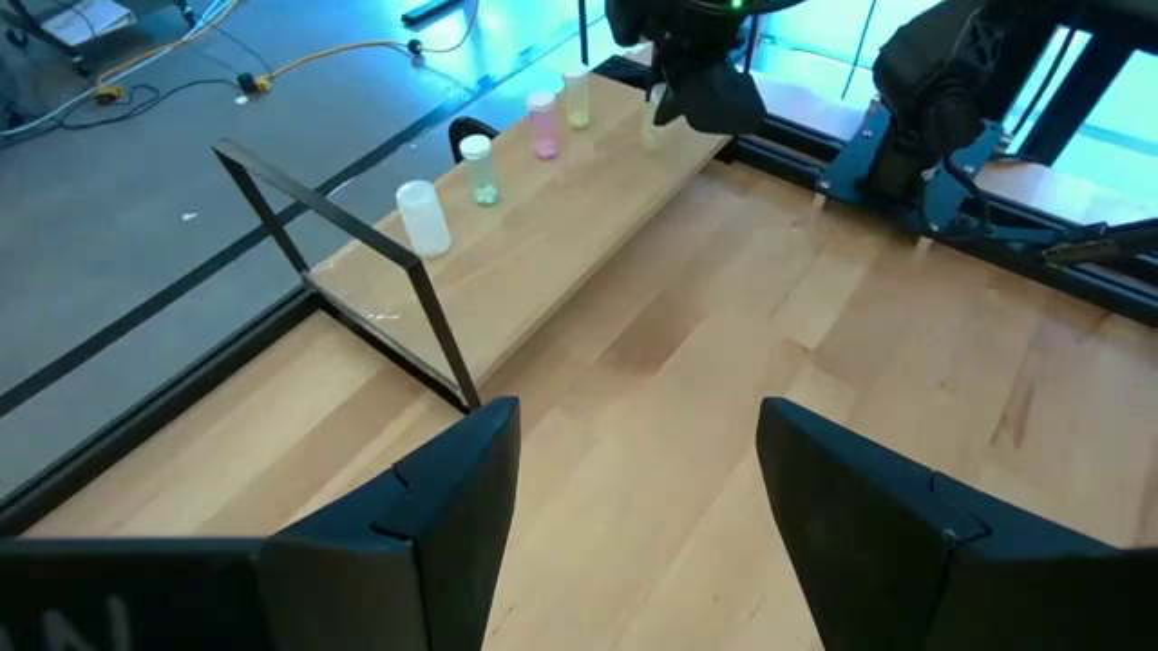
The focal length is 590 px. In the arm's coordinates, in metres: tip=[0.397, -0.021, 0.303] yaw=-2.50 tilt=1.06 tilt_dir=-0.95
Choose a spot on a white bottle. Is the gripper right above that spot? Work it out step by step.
White bottle: at (422, 216)
Going straight down, the gripper lands: below the image
Error right in the image ≈ -0.137 m
Error up in the image ≈ 0.326 m
Image right, in the arm's axes = (cos(yaw), sin(yaw)) = (cos(-2.50), sin(-2.50)) = (-0.801, -0.598)
Image up, in the arm's axes = (-sin(yaw), cos(yaw)) = (0.598, -0.801)
Move = error right × image right + error up × image up = -0.137 × (-0.801, -0.598) + 0.326 × (0.598, -0.801) = (0.305, -0.179) m
Target = tip + move = (0.397, -0.021) + (0.305, -0.179) = (0.702, -0.200) m
Length of the move = √(0.305² + (-0.179)²) = 0.354 m
Lined up (within 0.02 m)? 0.354 ≥ 0.02, so no
